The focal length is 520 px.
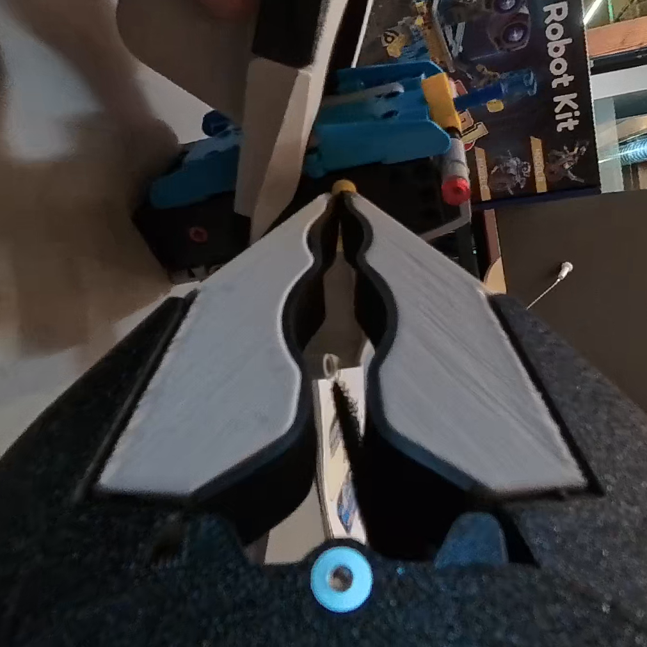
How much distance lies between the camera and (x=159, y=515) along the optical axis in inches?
2.60

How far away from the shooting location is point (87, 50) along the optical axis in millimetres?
161

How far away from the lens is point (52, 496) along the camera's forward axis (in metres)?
0.068

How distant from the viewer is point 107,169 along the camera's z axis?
0.552 feet

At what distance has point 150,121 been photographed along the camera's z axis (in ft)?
0.632

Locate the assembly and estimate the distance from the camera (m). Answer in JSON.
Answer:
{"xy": [371, 127], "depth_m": 0.144}

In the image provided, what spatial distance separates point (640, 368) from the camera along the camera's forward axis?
50.9 centimetres

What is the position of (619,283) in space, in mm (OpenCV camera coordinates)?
(300, -43, 507)

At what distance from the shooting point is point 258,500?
0.075m

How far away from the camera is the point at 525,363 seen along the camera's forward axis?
3.21 inches

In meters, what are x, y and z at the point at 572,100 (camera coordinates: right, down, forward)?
(0.208, -0.187, 0.396)

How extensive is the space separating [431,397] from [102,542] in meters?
0.045

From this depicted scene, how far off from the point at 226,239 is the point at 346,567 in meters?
0.139

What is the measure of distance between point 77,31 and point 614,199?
517mm
